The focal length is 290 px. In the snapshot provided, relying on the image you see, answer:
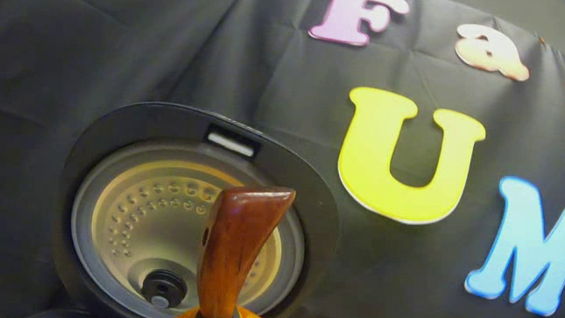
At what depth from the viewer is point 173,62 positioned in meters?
0.83

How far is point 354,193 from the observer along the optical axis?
2.041 ft

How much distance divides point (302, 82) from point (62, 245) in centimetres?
72.7

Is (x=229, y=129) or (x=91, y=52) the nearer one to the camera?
(x=229, y=129)

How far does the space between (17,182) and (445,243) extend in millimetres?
1043

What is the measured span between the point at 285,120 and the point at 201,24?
0.55 m

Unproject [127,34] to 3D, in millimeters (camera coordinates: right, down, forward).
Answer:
(-424, -437, 667)

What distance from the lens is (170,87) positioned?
0.83m

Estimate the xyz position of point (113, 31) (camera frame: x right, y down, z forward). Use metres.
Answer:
(-0.448, -0.439, 0.624)

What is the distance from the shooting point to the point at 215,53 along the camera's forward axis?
0.88m

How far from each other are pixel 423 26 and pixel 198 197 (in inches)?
39.21

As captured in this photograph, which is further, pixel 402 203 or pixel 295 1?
pixel 295 1

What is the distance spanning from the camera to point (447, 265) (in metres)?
0.52

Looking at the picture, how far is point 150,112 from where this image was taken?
16.9 centimetres

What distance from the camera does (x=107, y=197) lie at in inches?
7.62

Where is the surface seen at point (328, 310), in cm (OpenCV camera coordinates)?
(12.2, 37.7, 54.8)

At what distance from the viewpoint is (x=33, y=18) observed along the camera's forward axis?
0.40 meters

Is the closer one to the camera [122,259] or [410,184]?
[122,259]

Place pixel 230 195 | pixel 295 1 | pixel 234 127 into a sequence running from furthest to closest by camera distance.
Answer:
pixel 295 1
pixel 234 127
pixel 230 195

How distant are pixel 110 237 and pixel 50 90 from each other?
59.1 cm

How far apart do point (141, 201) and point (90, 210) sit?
2.05 inches

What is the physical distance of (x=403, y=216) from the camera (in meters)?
0.58

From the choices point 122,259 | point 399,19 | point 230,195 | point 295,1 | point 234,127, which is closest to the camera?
point 230,195
